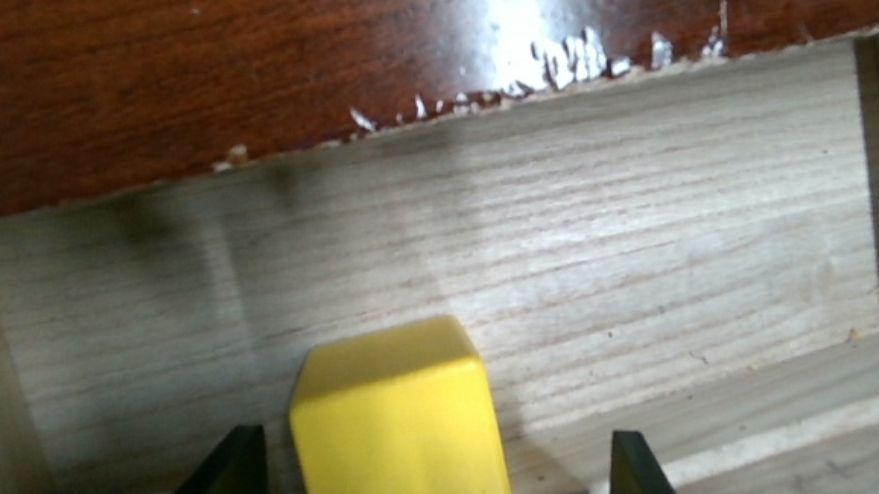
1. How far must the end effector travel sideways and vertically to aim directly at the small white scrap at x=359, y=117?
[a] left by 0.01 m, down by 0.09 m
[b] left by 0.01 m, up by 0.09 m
[b]
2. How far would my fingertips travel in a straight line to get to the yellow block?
0.02 m
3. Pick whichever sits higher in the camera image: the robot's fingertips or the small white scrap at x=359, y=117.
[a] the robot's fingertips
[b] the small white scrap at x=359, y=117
[b]
